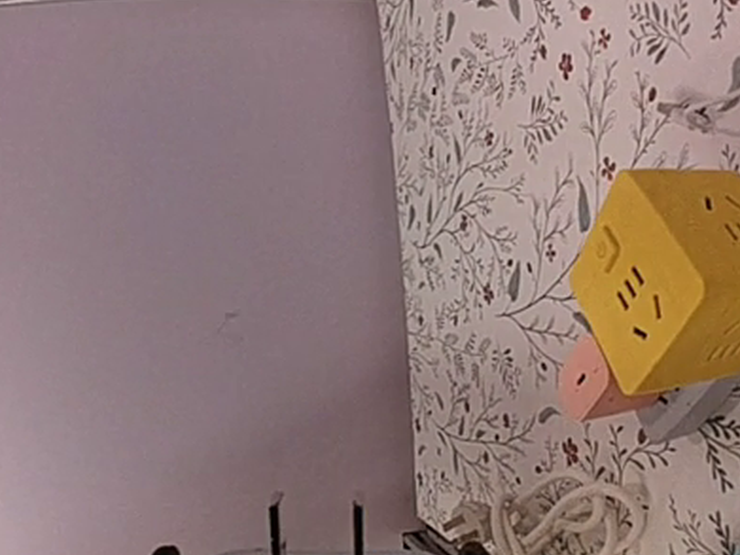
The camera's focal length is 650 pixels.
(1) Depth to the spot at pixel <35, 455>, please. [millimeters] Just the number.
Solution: 683
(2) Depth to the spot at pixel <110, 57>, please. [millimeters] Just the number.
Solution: 749
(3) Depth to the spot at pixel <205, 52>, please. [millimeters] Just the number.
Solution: 781
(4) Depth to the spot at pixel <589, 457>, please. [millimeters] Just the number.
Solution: 386
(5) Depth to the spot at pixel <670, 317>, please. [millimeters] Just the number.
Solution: 191
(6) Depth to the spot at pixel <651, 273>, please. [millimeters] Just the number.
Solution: 199
